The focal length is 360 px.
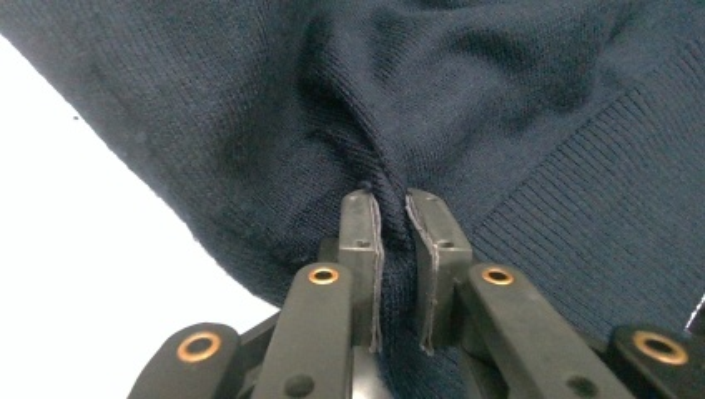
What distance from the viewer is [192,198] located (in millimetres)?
91

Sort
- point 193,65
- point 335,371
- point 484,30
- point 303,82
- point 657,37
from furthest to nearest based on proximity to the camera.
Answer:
point 657,37 > point 484,30 > point 303,82 > point 193,65 > point 335,371

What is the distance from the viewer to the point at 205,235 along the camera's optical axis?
95mm

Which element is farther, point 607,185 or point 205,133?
point 607,185

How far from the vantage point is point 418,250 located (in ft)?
0.289

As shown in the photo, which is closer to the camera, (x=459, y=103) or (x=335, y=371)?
(x=335, y=371)

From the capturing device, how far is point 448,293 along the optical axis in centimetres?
7.8

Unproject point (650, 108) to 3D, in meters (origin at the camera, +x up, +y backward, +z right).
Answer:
(0.041, -0.163, 0.136)

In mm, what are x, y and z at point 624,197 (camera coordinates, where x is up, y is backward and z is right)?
(1, -149, 113)

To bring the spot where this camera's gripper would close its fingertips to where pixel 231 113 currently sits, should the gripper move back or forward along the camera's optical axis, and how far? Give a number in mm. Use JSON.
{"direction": "back", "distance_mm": 26}

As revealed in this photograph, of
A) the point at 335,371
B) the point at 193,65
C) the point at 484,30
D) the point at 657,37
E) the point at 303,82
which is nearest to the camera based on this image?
the point at 335,371

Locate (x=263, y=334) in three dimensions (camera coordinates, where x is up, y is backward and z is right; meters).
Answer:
(-0.025, -0.067, -0.017)

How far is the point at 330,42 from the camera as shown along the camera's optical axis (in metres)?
0.118

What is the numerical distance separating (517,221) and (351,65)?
0.254 ft

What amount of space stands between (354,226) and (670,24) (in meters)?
0.209

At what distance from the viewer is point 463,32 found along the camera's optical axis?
14.5 cm

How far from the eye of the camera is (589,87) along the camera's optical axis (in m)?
0.161

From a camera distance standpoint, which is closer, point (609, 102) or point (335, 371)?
point (335, 371)

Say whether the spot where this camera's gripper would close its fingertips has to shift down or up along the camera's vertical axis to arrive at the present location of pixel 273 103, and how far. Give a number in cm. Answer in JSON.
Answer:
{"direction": "up", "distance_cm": 3.5}

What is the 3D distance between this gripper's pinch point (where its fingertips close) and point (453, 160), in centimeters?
3.9

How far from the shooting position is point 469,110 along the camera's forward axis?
134 mm

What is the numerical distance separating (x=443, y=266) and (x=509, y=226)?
57 mm

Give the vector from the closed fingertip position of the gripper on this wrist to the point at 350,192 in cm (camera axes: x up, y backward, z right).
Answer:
(1.0, 0.0, -1.1)

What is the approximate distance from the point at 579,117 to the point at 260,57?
0.447 ft

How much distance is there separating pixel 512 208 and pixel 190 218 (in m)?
0.103

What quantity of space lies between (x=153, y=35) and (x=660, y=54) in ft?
0.713

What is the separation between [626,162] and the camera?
0.152 metres
